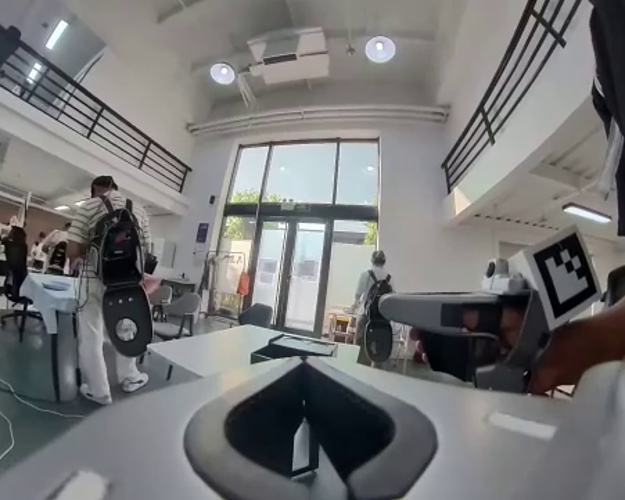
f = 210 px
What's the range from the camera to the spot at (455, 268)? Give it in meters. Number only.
3.522
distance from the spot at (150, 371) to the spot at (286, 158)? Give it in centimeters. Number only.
472.2
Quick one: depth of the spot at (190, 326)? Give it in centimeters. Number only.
181.1
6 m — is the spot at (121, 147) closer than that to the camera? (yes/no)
Yes.
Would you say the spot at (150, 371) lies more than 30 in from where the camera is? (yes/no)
Yes.
